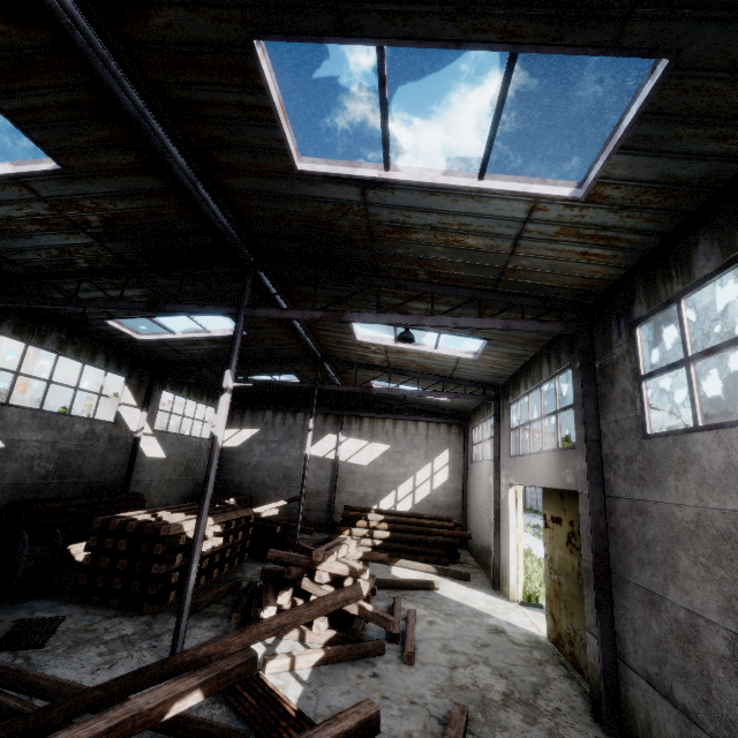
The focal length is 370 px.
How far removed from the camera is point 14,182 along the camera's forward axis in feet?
22.2

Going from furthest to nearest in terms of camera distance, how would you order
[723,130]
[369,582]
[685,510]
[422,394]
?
[422,394], [369,582], [685,510], [723,130]

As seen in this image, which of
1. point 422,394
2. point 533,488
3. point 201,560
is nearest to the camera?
point 201,560

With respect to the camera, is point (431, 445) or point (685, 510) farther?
point (431, 445)

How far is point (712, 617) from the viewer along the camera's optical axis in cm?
456

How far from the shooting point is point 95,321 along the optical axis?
12.8 m

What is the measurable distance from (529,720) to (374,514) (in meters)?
12.2

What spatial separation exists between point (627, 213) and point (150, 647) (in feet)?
38.9

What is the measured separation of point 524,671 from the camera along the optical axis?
26.4 feet

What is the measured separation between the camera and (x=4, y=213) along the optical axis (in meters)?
7.55

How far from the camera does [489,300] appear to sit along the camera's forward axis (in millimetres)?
8414

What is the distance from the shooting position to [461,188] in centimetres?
567

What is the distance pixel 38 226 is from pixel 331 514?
1927 cm

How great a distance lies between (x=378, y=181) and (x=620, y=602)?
325 inches

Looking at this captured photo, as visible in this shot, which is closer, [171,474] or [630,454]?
[630,454]

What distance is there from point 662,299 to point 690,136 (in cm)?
240

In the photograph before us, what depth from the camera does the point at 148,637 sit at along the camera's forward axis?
26.3ft

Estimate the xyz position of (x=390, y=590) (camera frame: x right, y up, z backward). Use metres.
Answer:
(0.73, -7.60, -12.64)

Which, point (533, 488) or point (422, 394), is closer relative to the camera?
point (422, 394)

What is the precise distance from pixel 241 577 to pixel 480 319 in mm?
11571

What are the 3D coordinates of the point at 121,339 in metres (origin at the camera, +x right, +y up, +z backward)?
(-9.76, 1.16, -14.56)

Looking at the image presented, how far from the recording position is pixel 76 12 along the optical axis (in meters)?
4.26

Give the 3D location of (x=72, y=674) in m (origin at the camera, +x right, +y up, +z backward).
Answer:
(-5.24, -5.38, -6.51)
